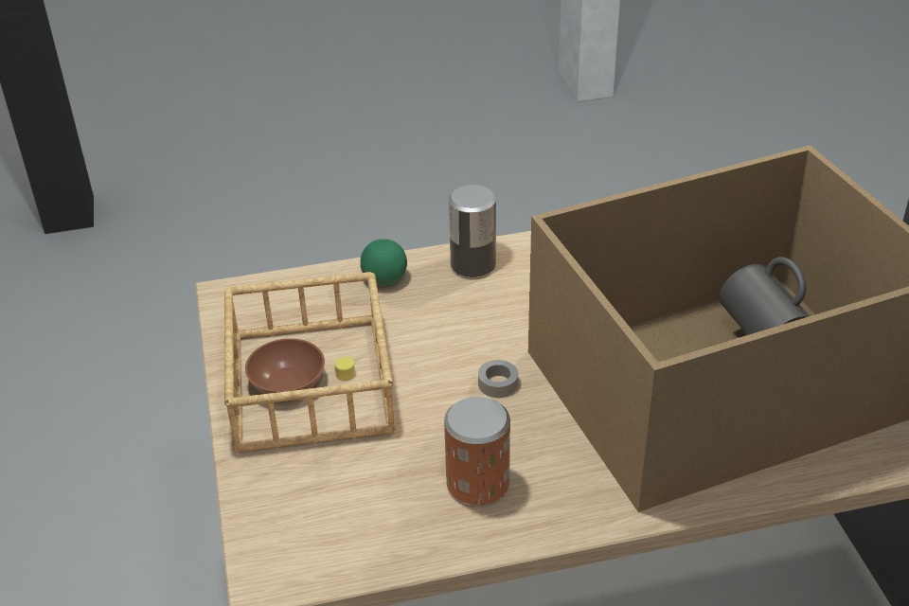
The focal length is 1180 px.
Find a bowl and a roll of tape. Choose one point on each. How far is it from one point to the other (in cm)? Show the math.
Bowl: at (285, 365), depth ≈ 155.4 cm
Roll of tape: at (497, 386), depth ≈ 149.5 cm
Difference in the image plane ≈ 27.7 cm
Depth difference = 155.4 − 149.5 = 5.9 cm
Total distance = √(difference in the image plane² + depth difference²) = √(27.7² + 5.9²) = 28.3 cm
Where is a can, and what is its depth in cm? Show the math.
Location: (477, 450)
Edges: (477, 397), (477, 505)
Span in the image = 505 − 397 = 108 px
Actual span ≈ 12.6 cm
Depth = focal length × actual span / span in the image = 1180 × 12.6 / 108 = 137.7 cm
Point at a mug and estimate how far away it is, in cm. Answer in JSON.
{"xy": [762, 296], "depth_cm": 148.4}
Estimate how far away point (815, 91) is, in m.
3.71
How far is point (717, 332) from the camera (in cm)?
159.1
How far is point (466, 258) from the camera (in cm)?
167.3
